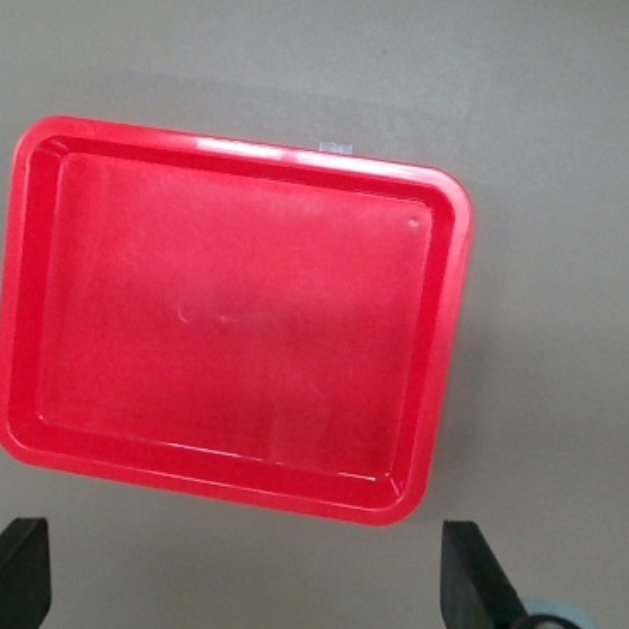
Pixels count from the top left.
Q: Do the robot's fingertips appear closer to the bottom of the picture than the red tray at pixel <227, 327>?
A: Yes.
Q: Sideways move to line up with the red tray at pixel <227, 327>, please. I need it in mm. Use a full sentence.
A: The horizontal offset in the image from the tool tip to the red tray at pixel <227, 327> is 37 millimeters left.
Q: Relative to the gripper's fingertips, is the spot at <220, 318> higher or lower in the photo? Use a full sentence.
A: In the photo, the spot at <220, 318> appears higher than the gripper's fingertips.
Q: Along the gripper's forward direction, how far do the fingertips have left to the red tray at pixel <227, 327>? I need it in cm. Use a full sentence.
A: The approach depth from the fingertips to the red tray at pixel <227, 327> is about 34.7 centimeters.
